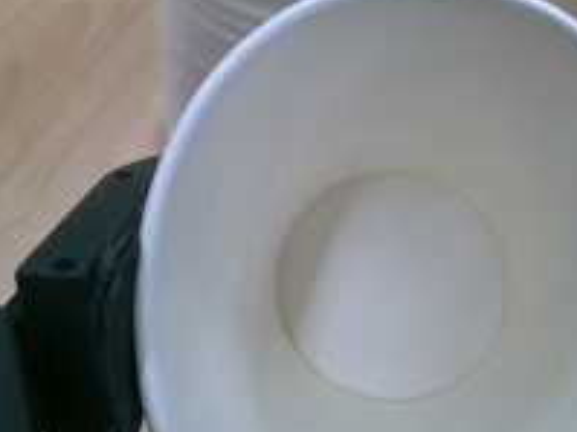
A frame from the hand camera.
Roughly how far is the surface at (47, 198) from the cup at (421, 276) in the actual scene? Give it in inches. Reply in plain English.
distance from the surface at (47, 198) to the cup at (421, 276) is roughly 6.6 in

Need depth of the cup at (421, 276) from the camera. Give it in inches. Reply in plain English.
The cup at (421, 276) is at a depth of 4.1 in.

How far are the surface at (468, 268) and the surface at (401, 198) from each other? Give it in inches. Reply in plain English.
Measured point to point, the surface at (468, 268) and the surface at (401, 198) are 0.6 in apart.

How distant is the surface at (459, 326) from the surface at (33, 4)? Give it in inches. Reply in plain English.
Measured point to point, the surface at (33, 4) and the surface at (459, 326) are 9.5 in apart.

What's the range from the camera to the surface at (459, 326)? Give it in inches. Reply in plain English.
Seen from the camera, the surface at (459, 326) lies at a depth of 4.1 in.

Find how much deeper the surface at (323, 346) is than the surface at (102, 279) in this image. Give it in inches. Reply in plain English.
The surface at (323, 346) is farther from the camera than the surface at (102, 279) by 1.6 in.

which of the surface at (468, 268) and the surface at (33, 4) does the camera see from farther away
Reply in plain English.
When the surface at (468, 268) and the surface at (33, 4) are compared by camera distance, the farther is the surface at (33, 4).

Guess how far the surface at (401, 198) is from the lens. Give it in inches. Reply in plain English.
From where the picture was taken, the surface at (401, 198) is about 4.0 in away.

